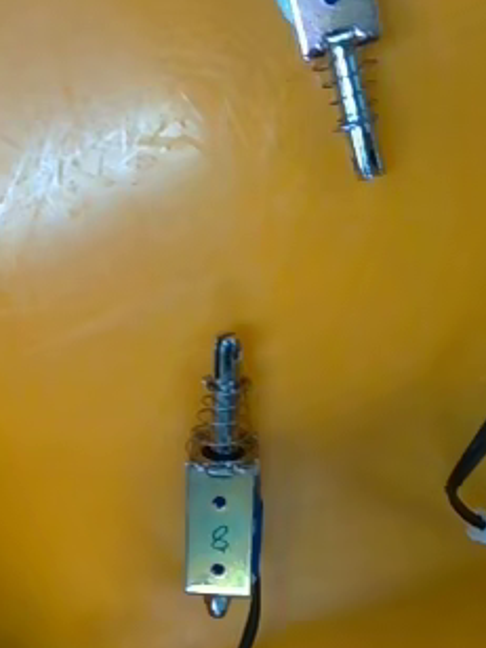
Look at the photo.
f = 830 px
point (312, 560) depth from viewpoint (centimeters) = 17.8
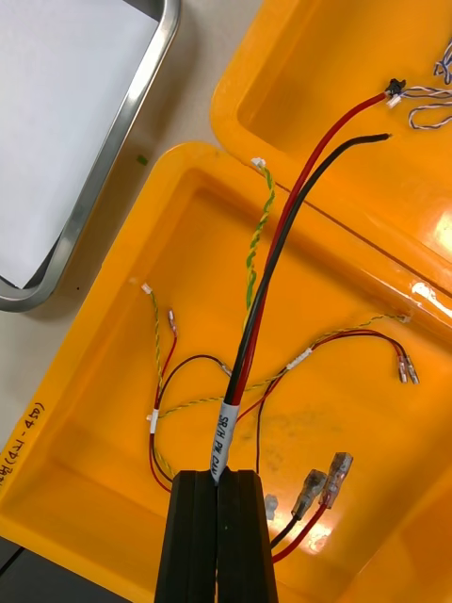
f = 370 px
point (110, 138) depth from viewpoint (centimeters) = 24.4
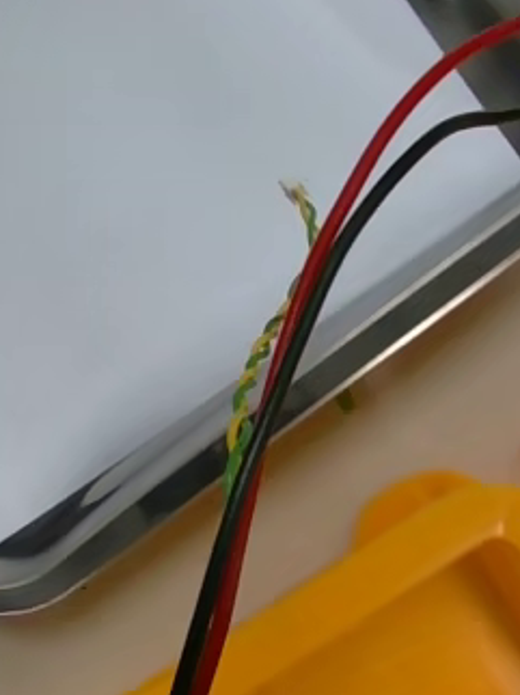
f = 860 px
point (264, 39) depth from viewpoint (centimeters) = 28.3
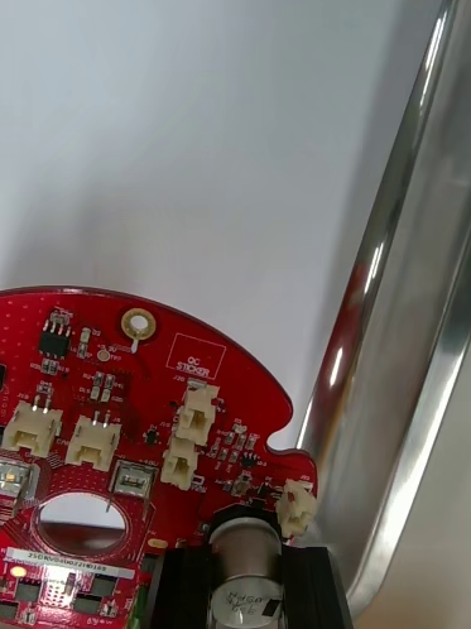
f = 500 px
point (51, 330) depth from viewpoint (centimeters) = 9.7
